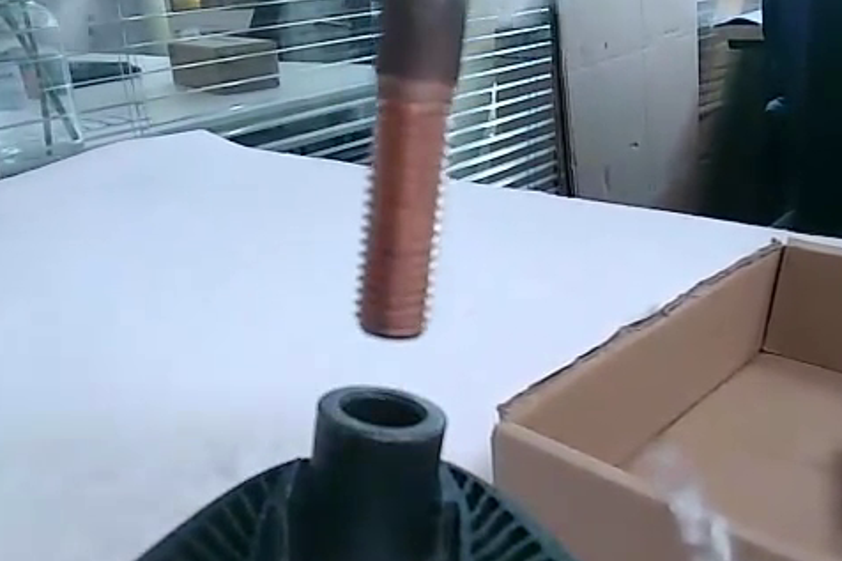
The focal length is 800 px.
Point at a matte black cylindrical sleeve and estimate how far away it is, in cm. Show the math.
Location: (375, 443)
Endpoints: (290, 520), (440, 518)
Size in pixels = √((440 - 290)² + (520 - 518)²) = 150 px
Actual size ≈ 2.2 cm
Depth = focal length × actual size / size in pixels = 800 × 2.2 / 150 = 11.7 cm
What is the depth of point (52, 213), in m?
0.515
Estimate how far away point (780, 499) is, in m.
0.214
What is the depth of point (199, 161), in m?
0.611
